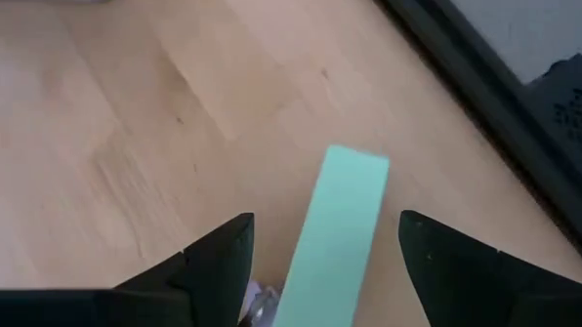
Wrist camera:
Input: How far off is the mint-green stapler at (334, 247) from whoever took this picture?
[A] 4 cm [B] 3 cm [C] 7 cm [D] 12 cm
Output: [D]
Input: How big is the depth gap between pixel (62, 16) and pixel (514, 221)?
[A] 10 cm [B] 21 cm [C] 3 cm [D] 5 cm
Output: [D]
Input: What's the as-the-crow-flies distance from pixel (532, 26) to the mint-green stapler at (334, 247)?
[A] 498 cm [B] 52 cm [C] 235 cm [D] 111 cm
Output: [B]
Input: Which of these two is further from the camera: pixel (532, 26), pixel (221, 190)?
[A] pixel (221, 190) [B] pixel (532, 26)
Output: [B]
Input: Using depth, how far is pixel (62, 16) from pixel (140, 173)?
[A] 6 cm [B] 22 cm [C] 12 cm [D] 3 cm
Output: [C]
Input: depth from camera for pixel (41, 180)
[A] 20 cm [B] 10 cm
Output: [A]
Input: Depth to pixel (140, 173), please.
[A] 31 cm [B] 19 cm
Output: [B]
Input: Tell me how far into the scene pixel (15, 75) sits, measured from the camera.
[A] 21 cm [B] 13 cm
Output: [A]
